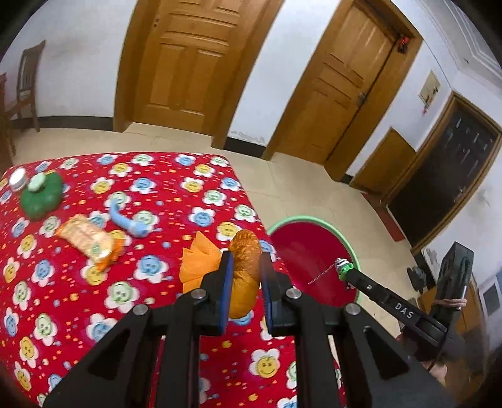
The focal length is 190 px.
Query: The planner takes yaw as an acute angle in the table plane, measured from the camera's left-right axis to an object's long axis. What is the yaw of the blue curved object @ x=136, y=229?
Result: About 21°.
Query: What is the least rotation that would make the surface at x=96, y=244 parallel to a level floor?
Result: About 3°.
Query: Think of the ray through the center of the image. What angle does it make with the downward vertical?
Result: About 50°.
